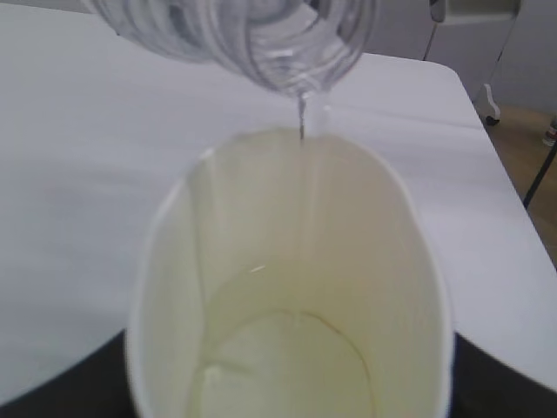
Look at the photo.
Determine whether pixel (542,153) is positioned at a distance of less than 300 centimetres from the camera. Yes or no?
yes
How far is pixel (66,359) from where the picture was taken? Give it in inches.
7.5 inches
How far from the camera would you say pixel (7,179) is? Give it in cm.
27.8 centimetres
